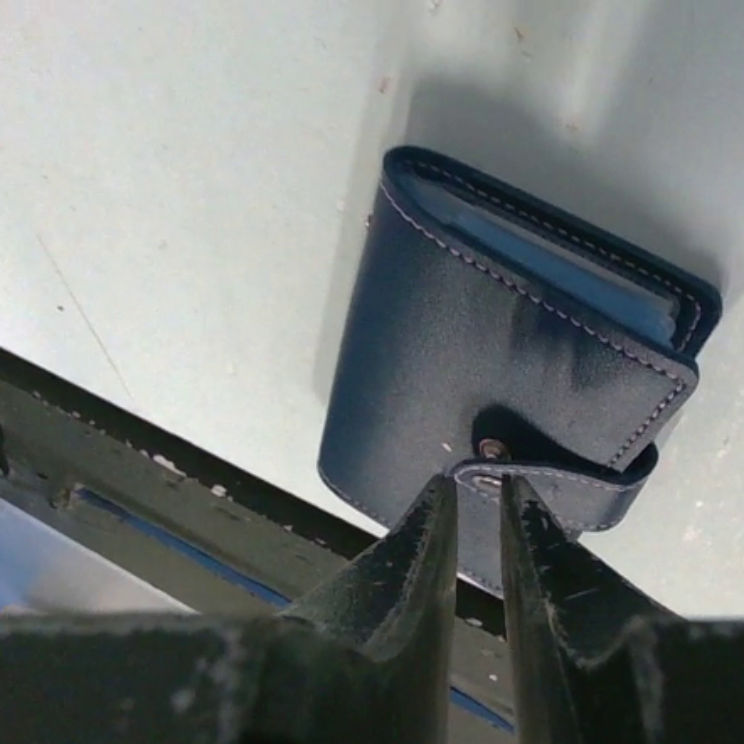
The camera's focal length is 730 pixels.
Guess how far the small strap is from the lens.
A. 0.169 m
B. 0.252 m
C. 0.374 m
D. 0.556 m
A.
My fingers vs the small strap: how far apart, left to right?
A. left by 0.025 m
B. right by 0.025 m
B.
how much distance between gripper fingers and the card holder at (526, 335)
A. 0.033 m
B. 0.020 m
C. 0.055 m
A.
